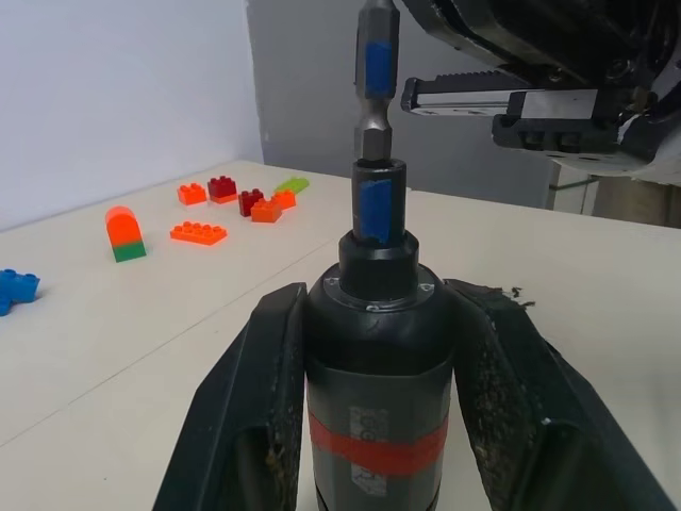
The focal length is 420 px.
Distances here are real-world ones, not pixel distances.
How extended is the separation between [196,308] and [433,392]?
1.013ft

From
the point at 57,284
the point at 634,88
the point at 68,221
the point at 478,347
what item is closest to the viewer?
the point at 478,347

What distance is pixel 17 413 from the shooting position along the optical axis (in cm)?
25.8

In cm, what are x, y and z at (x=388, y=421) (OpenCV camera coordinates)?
(1.0, 3.2, 8.4)

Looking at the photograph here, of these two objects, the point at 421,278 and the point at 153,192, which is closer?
the point at 421,278

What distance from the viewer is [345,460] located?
0.091m

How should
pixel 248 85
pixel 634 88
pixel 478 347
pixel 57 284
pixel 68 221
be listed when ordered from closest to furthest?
pixel 478 347
pixel 634 88
pixel 57 284
pixel 68 221
pixel 248 85

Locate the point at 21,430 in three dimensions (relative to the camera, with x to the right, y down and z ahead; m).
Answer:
(-0.189, 0.101, 0.246)

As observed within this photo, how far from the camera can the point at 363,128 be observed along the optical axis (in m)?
0.078

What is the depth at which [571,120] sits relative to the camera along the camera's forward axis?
10.9 centimetres

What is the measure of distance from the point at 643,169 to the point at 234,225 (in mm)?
467

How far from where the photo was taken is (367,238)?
0.082 metres

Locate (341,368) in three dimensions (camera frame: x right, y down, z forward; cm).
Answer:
(0.0, 2.1, 8.3)

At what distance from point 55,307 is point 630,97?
43.1 centimetres

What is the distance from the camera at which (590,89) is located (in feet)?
0.347

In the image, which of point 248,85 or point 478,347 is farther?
point 248,85

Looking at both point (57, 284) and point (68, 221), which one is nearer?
point (57, 284)

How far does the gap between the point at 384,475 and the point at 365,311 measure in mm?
37

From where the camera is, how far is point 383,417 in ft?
0.275

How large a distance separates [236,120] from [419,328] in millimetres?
821

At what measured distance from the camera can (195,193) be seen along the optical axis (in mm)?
616

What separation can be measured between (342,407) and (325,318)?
1.9 centimetres

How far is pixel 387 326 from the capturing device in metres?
0.079
